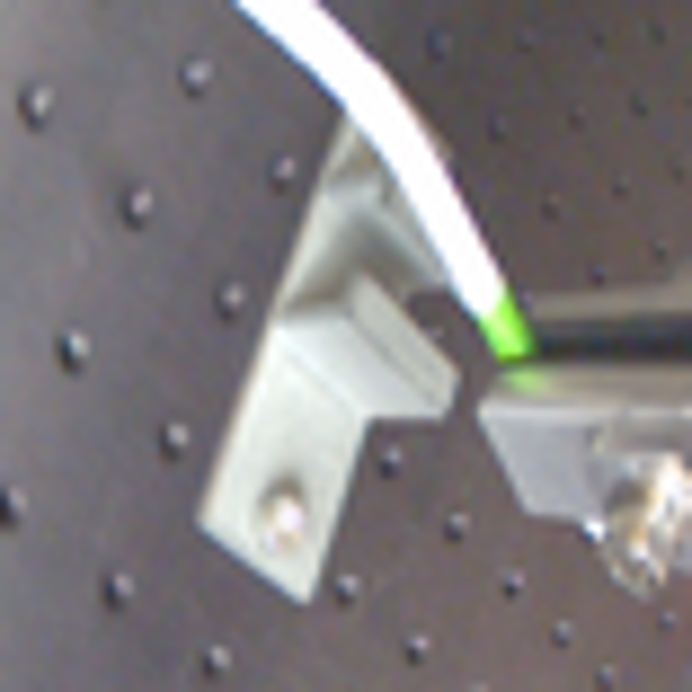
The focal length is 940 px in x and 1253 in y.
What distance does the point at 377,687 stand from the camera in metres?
0.210

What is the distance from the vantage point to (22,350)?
6.39 inches

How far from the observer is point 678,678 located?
0.947 ft

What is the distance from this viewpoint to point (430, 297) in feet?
0.736

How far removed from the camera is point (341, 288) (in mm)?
177

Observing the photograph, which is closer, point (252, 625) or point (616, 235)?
point (252, 625)

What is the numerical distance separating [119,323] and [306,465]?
0.046 metres

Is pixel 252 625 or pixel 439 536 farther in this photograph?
pixel 439 536

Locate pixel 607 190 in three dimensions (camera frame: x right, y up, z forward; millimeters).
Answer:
(76, 34, 268)

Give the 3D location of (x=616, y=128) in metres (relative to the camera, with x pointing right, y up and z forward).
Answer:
(0.081, 0.049, 0.273)

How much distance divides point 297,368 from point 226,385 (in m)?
0.016

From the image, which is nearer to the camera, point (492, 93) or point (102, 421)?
point (102, 421)

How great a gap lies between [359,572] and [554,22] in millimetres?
129

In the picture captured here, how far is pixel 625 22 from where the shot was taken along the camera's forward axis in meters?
0.279

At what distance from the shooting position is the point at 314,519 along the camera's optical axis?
7.75 inches

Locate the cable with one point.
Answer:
[297,22]

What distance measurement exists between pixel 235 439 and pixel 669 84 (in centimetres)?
18.4

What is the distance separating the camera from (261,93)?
195mm
